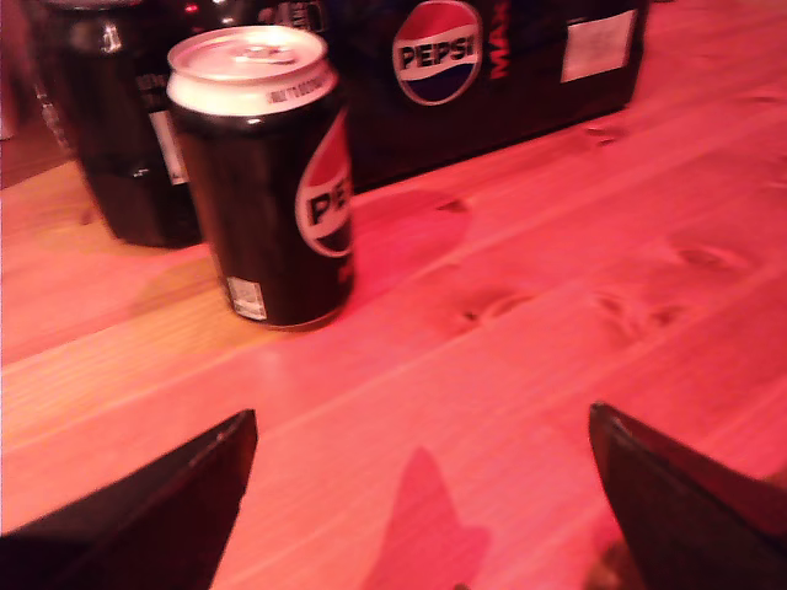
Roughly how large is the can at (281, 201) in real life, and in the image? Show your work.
Real span ≈ 12.2 cm
Endpoints: (238, 27), (312, 323)
Apparent span = √((312 - 238)² + (323 - 27)²) = 305 px
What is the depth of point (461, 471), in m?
0.203
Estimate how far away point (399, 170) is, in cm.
34.8
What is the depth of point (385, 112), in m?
0.320
